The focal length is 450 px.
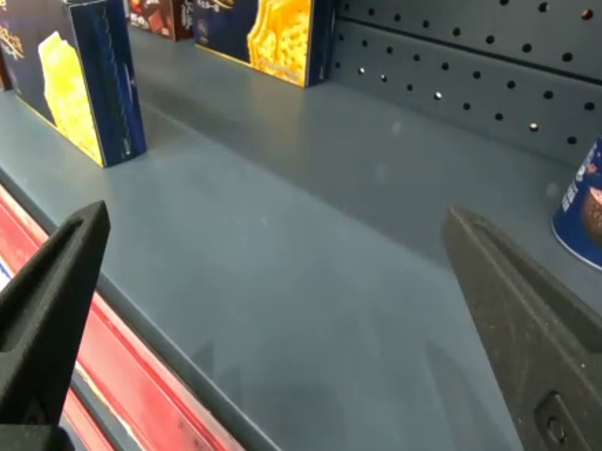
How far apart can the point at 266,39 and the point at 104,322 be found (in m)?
0.33

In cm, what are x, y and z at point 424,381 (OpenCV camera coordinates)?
(5.4, 7.0, 20.8)

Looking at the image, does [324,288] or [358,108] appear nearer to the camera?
[324,288]

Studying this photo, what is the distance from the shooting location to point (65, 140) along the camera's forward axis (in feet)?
1.08

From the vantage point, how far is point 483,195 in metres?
0.32

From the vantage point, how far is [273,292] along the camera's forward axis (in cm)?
23.6

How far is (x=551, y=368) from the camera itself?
87mm

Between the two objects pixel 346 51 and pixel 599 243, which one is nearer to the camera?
pixel 599 243

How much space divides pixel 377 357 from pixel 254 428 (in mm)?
67

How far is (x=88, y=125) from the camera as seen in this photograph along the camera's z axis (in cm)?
29.0

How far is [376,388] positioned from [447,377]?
3.4 cm

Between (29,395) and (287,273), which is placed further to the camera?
(287,273)

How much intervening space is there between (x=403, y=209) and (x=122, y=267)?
17.6 centimetres

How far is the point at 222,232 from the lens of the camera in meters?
0.27

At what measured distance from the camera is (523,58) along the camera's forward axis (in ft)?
1.20

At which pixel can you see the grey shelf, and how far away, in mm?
(329, 300), 236 mm

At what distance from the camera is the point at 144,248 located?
24.9 cm

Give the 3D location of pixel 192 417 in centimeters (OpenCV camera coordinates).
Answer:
(-4.6, 8.2, 18.6)
